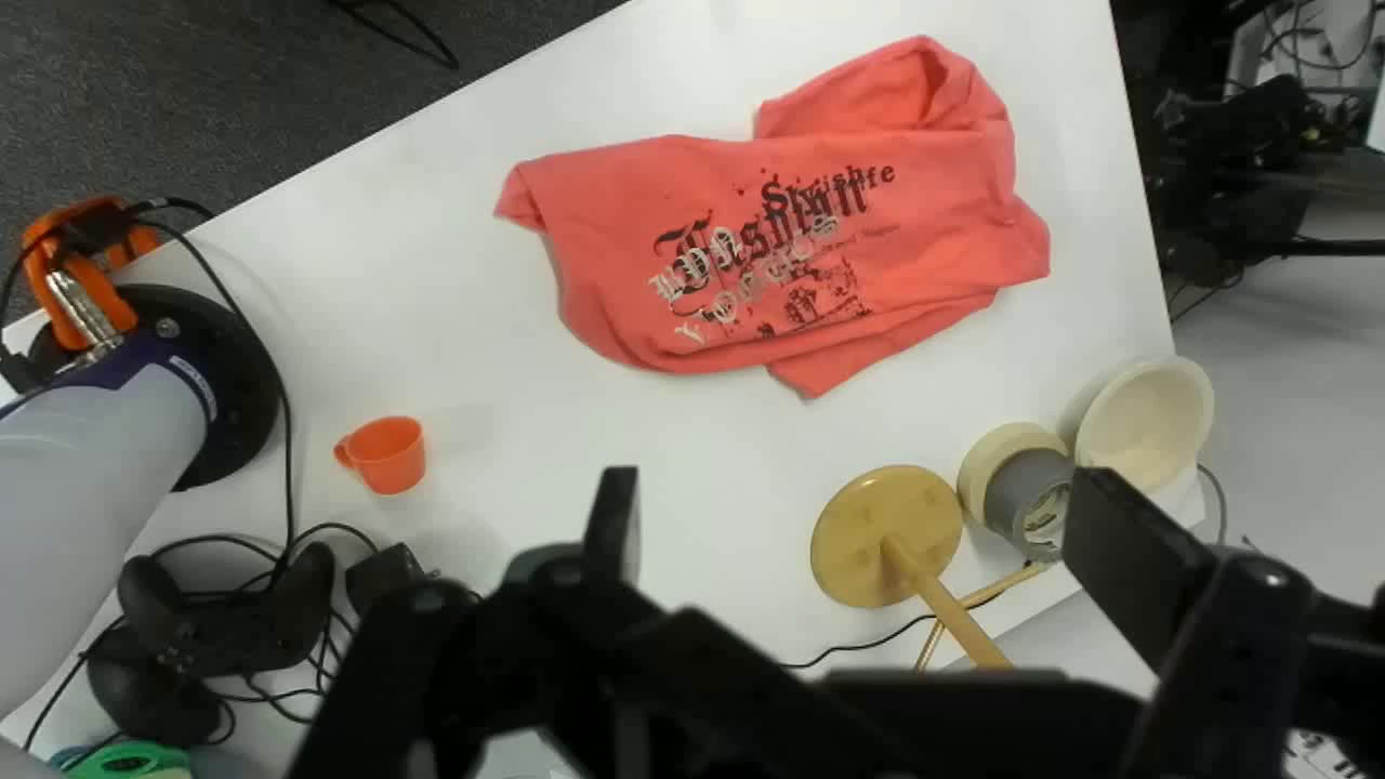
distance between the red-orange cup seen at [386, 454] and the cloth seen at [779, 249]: 36 cm.
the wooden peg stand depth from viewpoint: 80 cm.
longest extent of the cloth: 40 cm.
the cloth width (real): 24 cm.
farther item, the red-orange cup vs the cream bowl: The cream bowl.
